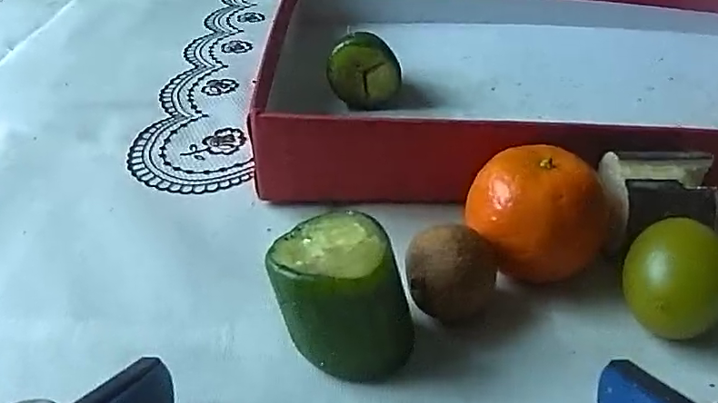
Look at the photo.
Query: On which side should I place a label so it stays clear of the red-rimmed white tray at (589, 63), right or left?
(A) left (B) right
Result: (A)
Query: Pulled directly away from the camera, would the cut cucumber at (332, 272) lead the way ahead of the green round fruit at (362, 68)?
(A) yes (B) no
Result: (B)
Query: If you spun the picture half a turn, which of the green round fruit at (362, 68) or the cut cucumber would sit lower in the frame?
(A) the cut cucumber (B) the green round fruit
Result: (B)
Query: By the rule that equal-sized things look smaller with distance, which of two equal-sized objects at these positions would seem smallest, the cut cucumber or the green round fruit at (362, 68)?
(A) the cut cucumber (B) the green round fruit
Result: (B)
